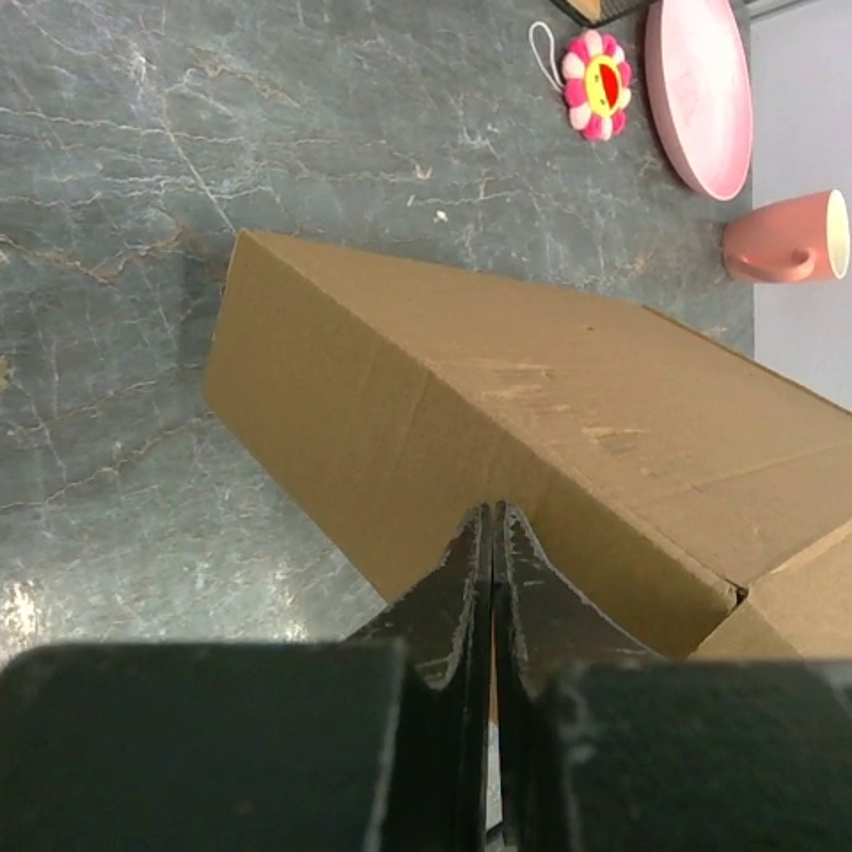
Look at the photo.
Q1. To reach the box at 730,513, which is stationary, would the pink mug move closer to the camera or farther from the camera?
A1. Closer

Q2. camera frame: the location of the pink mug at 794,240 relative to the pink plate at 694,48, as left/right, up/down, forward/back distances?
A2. 91 mm right; 173 mm down; 5 mm forward

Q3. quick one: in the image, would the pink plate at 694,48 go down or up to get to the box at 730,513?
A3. Down

